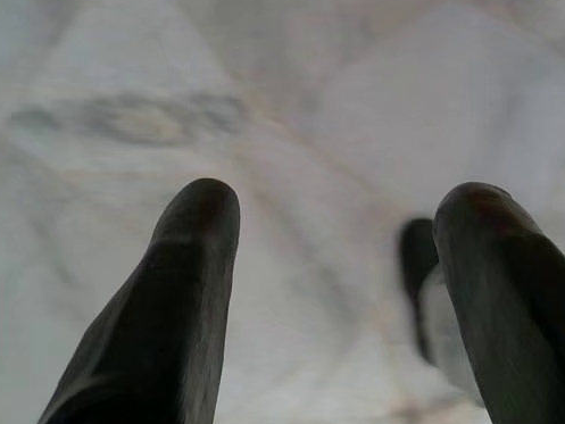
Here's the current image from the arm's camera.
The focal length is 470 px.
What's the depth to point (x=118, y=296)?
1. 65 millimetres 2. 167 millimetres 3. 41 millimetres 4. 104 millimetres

1.

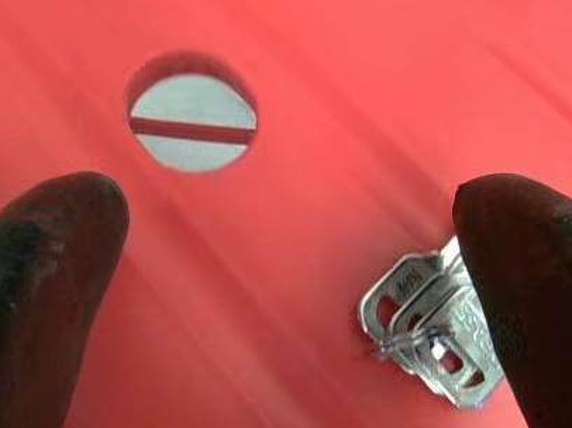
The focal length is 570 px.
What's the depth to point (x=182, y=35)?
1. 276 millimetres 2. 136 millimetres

2.

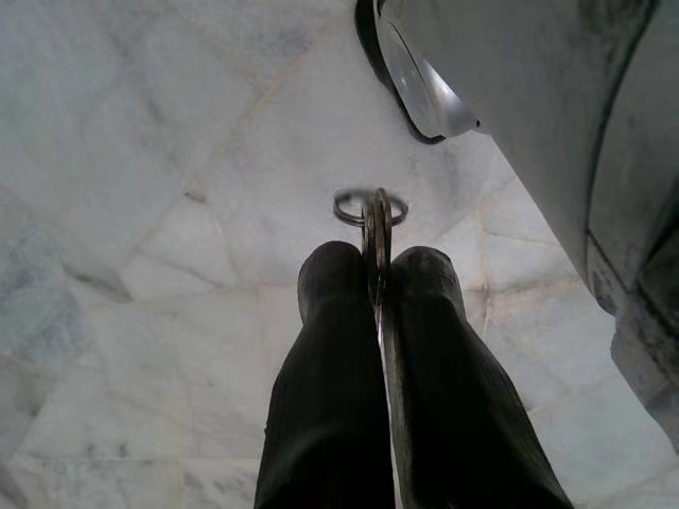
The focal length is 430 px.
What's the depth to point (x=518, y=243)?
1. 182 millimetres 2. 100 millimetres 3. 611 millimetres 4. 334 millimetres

3.

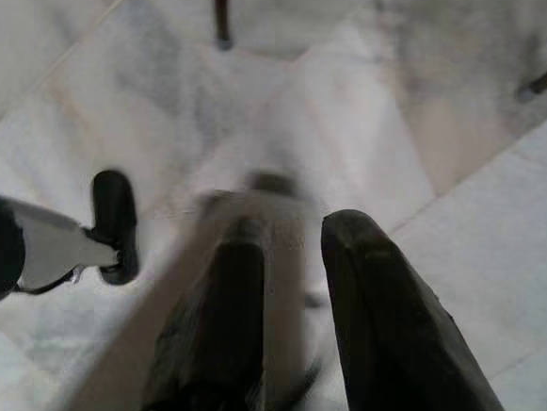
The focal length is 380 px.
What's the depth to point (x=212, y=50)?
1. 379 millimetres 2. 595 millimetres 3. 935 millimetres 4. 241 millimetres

2.

